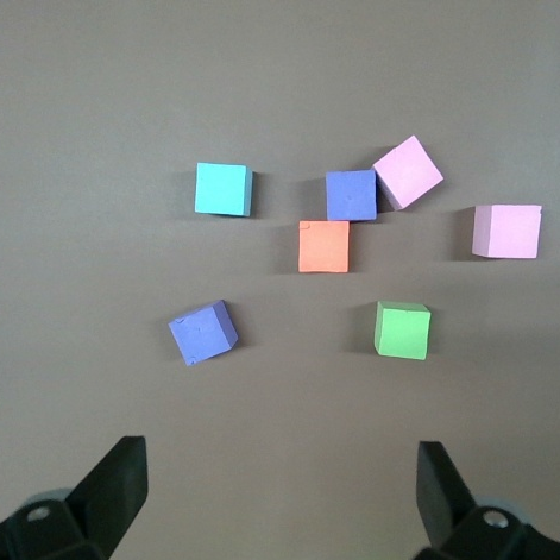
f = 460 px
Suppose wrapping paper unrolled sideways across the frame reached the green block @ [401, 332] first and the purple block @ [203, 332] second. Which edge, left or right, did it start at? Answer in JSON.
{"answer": "right"}
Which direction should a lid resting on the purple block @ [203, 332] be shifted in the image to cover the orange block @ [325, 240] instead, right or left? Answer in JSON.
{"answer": "right"}
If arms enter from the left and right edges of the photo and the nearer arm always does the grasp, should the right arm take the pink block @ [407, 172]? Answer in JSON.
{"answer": "yes"}
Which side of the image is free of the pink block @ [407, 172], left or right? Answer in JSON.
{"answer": "left"}
